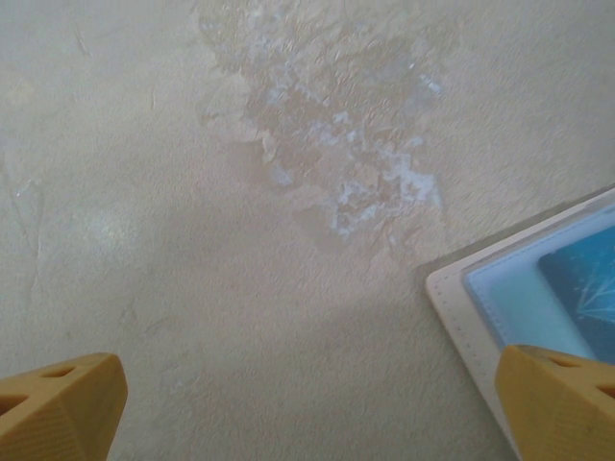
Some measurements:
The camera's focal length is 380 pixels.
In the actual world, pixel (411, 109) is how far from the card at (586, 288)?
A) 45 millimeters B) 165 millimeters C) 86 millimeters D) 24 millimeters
C) 86 millimeters
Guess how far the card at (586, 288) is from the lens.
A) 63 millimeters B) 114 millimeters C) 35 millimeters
B) 114 millimeters
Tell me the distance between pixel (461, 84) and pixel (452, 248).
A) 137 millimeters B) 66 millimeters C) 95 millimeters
B) 66 millimeters
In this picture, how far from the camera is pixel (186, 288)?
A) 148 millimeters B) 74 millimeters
A) 148 millimeters
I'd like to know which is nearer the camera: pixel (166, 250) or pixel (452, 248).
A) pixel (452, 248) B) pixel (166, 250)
A) pixel (452, 248)
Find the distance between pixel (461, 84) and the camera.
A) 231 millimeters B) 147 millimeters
B) 147 millimeters
